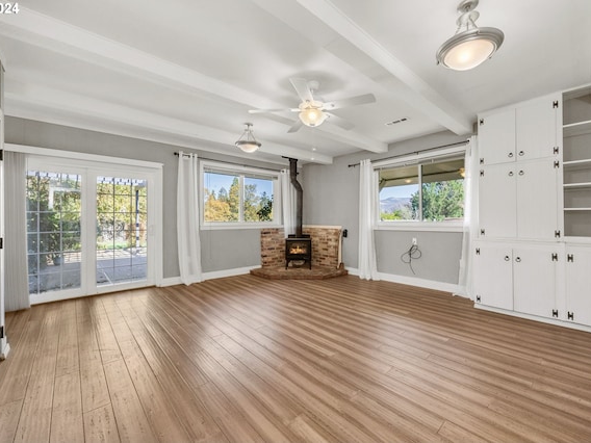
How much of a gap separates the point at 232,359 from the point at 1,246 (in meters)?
2.20

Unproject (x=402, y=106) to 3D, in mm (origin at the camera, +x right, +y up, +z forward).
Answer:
(1422, 1522, 3530)

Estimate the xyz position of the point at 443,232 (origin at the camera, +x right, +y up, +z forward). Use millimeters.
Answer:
(2521, -187, 4483)

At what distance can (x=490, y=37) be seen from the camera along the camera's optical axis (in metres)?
1.67

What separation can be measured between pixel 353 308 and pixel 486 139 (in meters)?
2.86

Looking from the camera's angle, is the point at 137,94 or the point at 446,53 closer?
the point at 446,53

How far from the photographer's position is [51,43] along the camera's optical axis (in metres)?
2.16

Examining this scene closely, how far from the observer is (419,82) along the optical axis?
2.78 metres

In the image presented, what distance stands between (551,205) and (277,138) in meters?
4.09

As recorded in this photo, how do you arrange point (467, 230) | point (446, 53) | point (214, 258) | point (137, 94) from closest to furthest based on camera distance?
point (446, 53) → point (137, 94) → point (467, 230) → point (214, 258)

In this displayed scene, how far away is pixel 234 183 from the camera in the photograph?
237 inches

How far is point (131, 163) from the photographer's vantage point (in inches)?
182

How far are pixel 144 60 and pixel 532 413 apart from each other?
394cm

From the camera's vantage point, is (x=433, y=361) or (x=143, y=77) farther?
(x=143, y=77)

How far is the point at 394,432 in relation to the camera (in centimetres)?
148

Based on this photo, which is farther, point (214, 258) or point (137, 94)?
point (214, 258)

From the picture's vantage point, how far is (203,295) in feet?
14.1

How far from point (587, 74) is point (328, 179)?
4421mm

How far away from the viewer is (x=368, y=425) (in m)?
1.53

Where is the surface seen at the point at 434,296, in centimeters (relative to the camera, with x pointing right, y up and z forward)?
(216, -117, 411)

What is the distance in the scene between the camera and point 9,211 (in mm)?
3644

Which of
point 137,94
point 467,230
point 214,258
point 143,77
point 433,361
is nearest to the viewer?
point 433,361

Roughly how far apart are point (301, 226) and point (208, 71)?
412cm
